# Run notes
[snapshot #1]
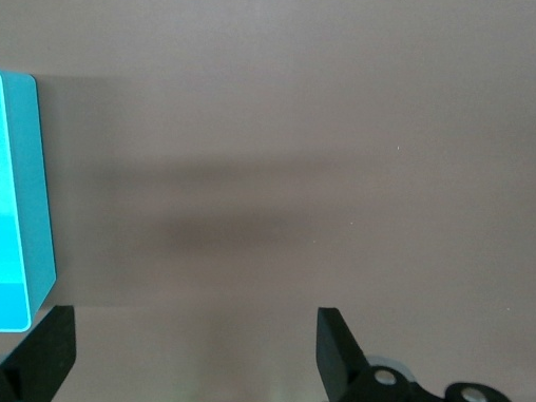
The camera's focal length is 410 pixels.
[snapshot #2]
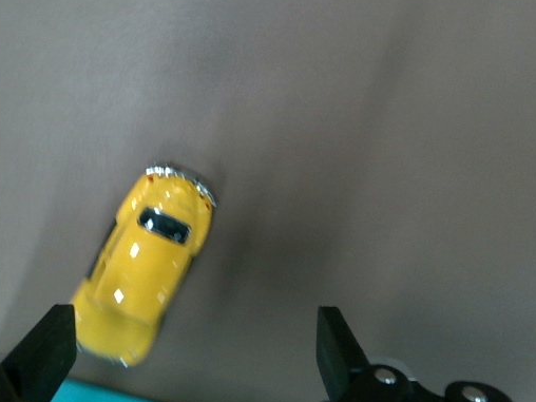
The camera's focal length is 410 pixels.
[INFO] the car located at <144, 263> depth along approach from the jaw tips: 15 millimetres
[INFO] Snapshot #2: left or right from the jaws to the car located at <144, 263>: Left
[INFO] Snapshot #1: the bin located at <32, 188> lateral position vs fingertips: Left 229 millimetres
